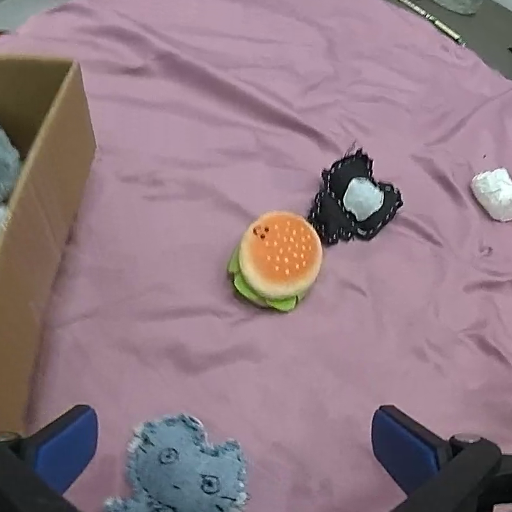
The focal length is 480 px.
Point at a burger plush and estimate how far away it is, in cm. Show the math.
Location: (278, 256)
Endpoints: (241, 240), (314, 280)
Span in the image = sqrt((314 - 241)^2 + (280 - 240)^2) = 83 px
Real span: about 4.8 cm
Distance = focal length * real span / span in the image = 480 * 4.8 / 83 = 27.8 cm
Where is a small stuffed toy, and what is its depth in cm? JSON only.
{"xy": [185, 482], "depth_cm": 21.1}
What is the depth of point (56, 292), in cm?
26.8
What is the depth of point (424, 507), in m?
0.069
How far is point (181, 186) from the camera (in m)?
0.311
